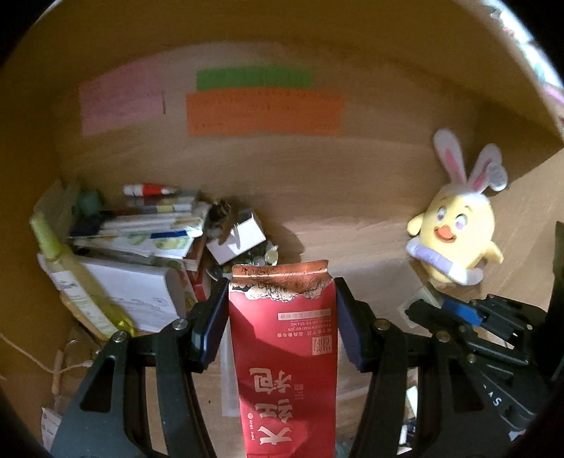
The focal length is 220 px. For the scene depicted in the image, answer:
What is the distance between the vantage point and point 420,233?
0.36 m

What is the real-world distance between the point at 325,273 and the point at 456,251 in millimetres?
310

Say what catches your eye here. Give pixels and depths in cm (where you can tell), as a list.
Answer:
- red-and-white tube (150, 190): 26.5 cm
- yellow-green bottle (74, 278)
- red pouch (284, 352): 9.3 cm

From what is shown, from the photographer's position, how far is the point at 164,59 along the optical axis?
17.6 centimetres

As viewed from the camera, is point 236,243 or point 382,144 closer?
point 236,243

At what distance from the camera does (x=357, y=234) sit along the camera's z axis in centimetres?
39.8

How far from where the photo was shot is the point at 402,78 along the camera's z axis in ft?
0.74

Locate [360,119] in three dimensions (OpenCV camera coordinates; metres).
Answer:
(0.112, -0.155, 0.266)

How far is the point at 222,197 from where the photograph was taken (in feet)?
1.02

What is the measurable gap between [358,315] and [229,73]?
0.27m

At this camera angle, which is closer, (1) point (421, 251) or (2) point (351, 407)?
(2) point (351, 407)

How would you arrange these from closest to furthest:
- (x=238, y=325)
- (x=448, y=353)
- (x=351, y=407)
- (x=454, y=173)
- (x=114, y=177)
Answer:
(x=448, y=353) → (x=238, y=325) → (x=351, y=407) → (x=114, y=177) → (x=454, y=173)

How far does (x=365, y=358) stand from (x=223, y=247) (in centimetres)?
23.3

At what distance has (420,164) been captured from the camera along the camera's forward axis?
0.32 m

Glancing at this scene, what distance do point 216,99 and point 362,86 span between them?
19.5cm

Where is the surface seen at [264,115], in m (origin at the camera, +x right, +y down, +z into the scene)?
(-0.022, -0.144, 0.249)

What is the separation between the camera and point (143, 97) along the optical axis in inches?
7.86

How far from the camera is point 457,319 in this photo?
10.2 cm
